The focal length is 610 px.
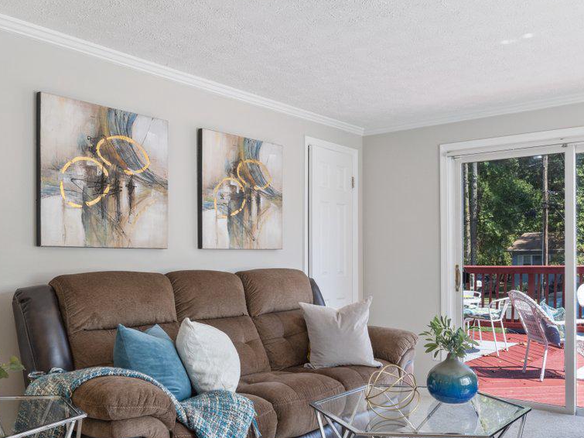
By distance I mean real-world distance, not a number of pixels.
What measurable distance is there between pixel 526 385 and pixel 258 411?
3.08 m

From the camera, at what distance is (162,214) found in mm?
3716

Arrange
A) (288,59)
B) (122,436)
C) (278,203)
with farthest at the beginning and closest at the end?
1. (278,203)
2. (288,59)
3. (122,436)

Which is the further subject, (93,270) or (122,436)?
(93,270)

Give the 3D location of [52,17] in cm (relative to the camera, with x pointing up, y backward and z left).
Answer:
(94, -309, 112)

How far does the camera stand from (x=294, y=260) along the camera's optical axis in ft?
15.4

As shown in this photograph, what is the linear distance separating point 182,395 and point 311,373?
0.87 m

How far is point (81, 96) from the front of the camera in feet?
11.2

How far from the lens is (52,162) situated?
10.5 ft

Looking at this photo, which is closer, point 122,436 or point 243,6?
point 122,436

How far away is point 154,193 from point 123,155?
28cm

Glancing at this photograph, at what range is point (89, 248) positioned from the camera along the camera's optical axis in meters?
3.36

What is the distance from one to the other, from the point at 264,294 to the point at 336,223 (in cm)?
138

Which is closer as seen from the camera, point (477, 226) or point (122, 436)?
point (122, 436)

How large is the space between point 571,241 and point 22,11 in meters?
3.59

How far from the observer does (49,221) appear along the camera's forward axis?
3.17 m

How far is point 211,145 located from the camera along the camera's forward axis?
13.3ft

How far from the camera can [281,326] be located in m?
3.85

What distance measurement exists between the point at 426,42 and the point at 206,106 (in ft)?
5.00

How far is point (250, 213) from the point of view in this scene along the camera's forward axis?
4304mm

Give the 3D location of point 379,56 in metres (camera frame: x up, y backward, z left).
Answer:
(0.92, -3.54, -0.51)

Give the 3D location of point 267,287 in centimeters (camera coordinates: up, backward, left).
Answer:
(-46, -397, 15)

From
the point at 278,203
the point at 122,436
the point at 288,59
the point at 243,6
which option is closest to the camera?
the point at 122,436
